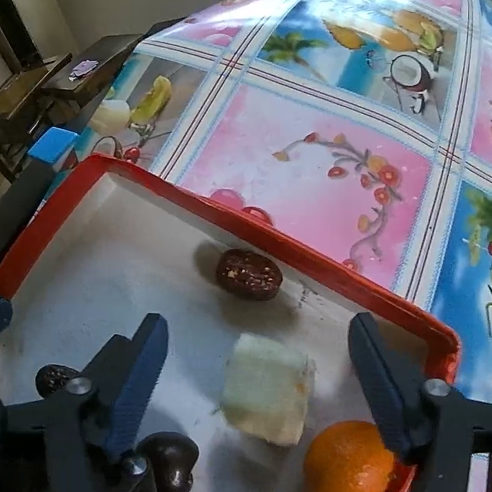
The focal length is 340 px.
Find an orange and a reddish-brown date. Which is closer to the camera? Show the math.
Orange: pixel (349, 465), depth ≈ 8.3 cm
Reddish-brown date: pixel (248, 275), depth ≈ 13.3 cm
Depths: 8.3 < 13.3
Closer to the camera: orange
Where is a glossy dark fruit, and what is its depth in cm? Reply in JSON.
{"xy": [172, 465], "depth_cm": 9.5}
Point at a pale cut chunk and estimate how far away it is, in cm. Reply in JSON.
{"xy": [267, 390], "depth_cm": 9.7}
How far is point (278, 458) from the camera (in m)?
0.110
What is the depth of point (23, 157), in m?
1.297
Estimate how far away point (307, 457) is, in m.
0.092
